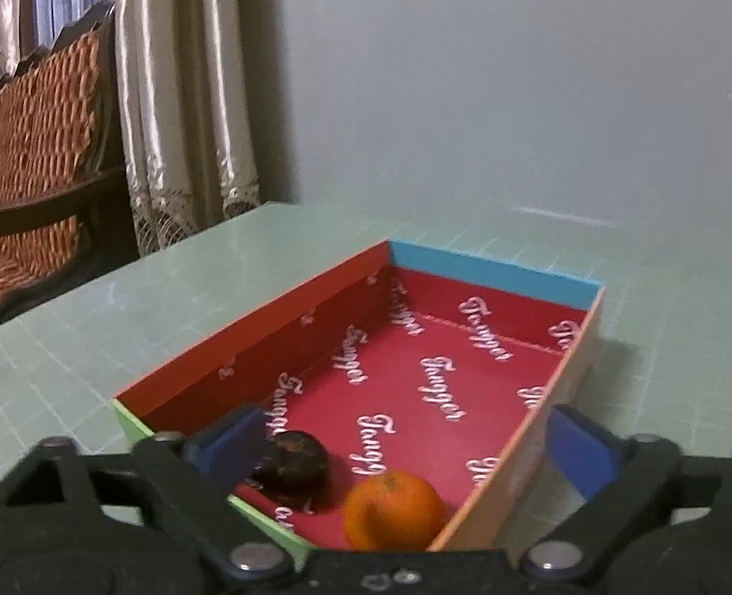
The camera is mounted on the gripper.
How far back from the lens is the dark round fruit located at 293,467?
8.4 inches
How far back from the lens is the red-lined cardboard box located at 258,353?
11.6 inches
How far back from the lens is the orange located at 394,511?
7.2 inches
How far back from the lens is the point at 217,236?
23.4 inches
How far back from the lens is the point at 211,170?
29.3 inches
